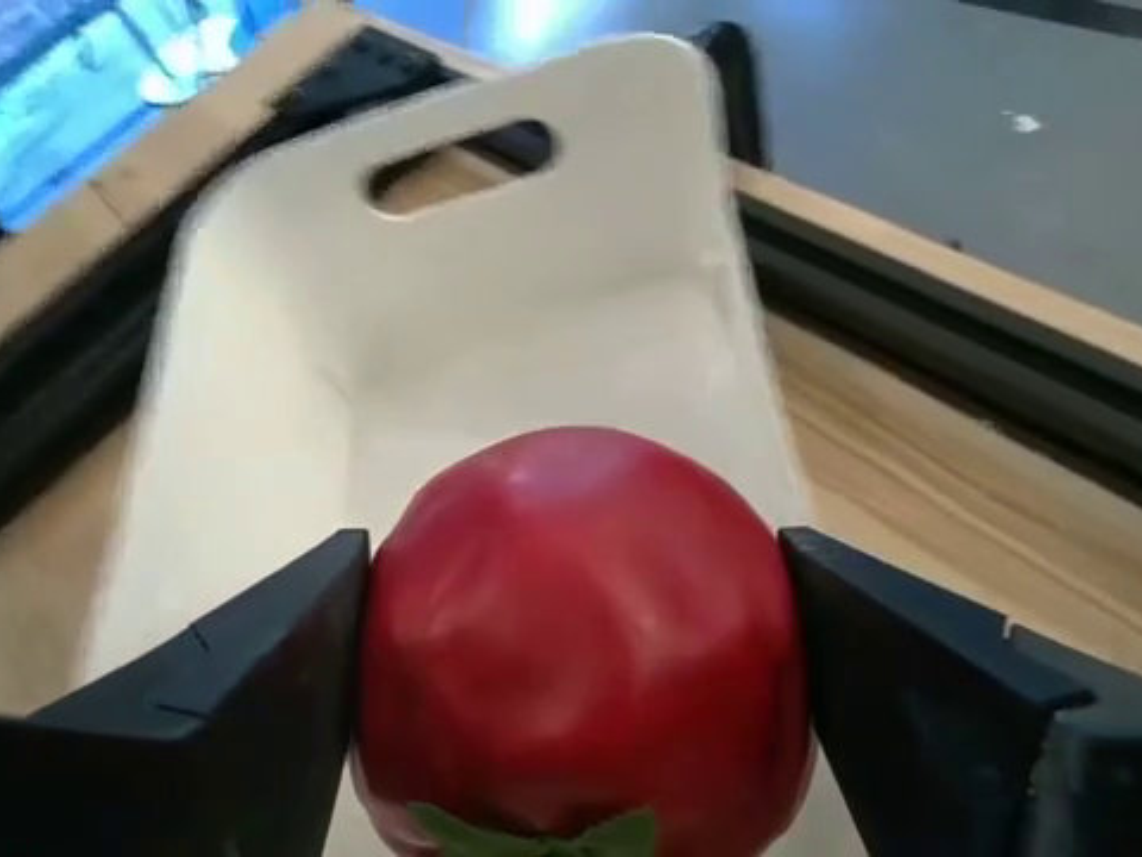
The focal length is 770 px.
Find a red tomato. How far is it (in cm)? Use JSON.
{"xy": [584, 691], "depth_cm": 7.9}
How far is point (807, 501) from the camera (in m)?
0.193
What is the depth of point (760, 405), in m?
0.206
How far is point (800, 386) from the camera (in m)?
0.214
